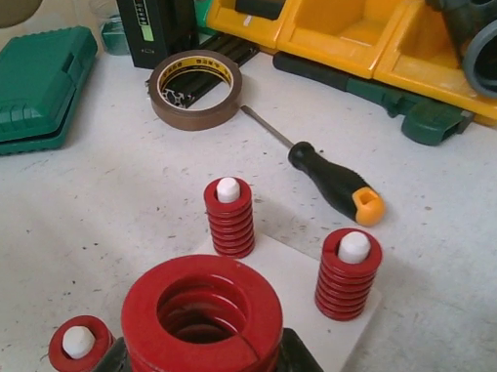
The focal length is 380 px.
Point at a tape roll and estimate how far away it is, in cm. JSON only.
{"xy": [205, 61], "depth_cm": 41.0}
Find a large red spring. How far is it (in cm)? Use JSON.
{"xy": [345, 284], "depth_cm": 19.6}
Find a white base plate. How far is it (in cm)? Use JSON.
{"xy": [290, 270], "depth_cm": 25.1}
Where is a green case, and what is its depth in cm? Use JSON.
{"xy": [19, 108], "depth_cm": 36.6}
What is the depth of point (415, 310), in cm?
23.6
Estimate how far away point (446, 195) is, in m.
0.292
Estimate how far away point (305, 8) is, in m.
0.410
